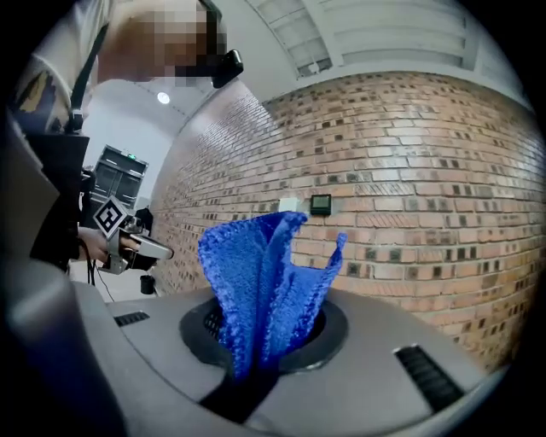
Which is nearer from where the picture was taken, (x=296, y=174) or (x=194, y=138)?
(x=296, y=174)

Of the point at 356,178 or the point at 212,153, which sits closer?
the point at 356,178

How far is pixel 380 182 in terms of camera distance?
0.42 m

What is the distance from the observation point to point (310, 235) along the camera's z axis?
1.752ft

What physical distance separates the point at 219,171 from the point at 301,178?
2.531 feet

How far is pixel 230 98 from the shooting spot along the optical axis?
1.59m

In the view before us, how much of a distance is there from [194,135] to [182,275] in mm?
2423

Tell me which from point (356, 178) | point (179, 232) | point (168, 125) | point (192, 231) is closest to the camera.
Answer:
point (356, 178)

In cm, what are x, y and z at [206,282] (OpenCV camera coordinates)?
(-48.1, 48.9, 81.9)

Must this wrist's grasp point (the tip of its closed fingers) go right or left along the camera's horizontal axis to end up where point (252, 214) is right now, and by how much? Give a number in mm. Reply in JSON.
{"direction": "left", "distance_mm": 113}

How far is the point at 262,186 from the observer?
745 millimetres

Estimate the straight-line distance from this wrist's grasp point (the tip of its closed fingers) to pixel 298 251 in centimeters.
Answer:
46.7

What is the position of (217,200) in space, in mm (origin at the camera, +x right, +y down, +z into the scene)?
(-437, -118, 960)

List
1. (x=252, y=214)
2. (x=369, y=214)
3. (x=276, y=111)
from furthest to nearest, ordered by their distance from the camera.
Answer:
(x=276, y=111) > (x=252, y=214) > (x=369, y=214)

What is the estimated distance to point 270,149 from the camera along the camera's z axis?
787mm

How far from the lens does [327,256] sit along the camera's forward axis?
47.9 centimetres

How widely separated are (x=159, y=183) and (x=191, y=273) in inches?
132.65

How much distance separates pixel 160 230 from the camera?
1.73 m

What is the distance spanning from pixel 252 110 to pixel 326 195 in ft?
3.88

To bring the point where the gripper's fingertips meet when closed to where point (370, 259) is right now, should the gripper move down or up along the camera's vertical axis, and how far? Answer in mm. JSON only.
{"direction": "down", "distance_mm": 111}

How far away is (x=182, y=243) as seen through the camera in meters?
1.15

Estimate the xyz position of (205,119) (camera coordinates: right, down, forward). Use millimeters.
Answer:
(-1312, -1866, 1988)

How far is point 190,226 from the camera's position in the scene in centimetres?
111.6

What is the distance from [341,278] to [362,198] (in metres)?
0.33

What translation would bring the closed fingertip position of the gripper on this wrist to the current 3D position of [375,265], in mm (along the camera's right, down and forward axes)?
(380, 131, 270)

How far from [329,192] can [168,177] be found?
3.09m

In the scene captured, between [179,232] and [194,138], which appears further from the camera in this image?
[194,138]
